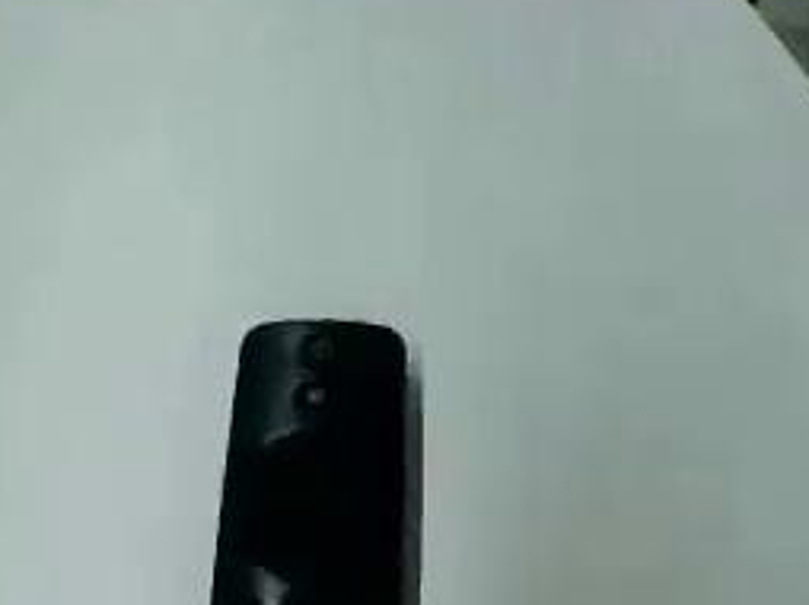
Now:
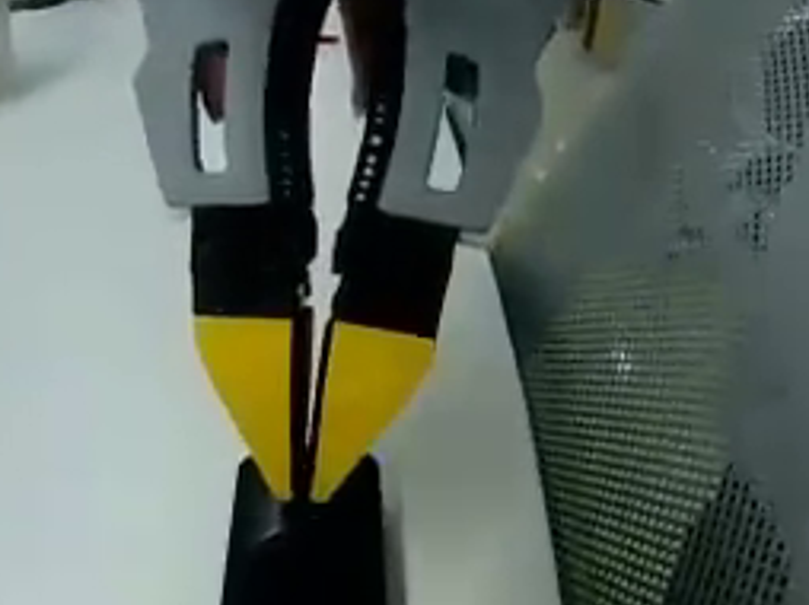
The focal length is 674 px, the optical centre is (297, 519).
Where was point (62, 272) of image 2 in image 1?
[457, 130]
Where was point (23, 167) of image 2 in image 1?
out of view
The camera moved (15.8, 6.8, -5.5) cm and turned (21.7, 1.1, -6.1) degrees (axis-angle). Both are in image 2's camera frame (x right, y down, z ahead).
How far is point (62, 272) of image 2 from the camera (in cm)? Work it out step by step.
Match in image 1: (457, 130)
Lens distortion: too large to triangulate
Estimated depth ≈ 26.8 cm
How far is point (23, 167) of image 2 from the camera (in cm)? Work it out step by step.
Match in image 1: out of view, so can't triangulate
Estimated depth ≈ 36.2 cm
